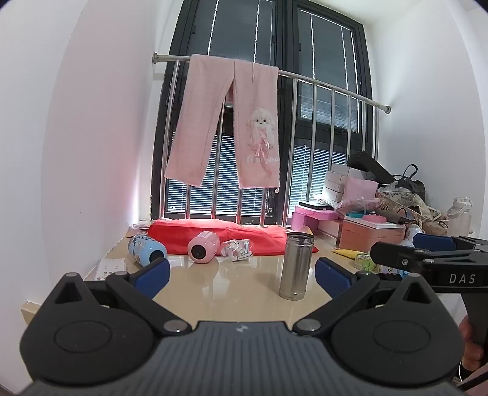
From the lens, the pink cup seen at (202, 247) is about 0.648 metres away.
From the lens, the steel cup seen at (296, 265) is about 0.482 metres away.
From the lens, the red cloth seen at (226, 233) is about 0.915 metres away.
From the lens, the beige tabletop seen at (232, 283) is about 0.556 metres away.
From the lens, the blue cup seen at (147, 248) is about 0.553 metres away.
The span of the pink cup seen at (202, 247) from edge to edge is 0.084 metres.
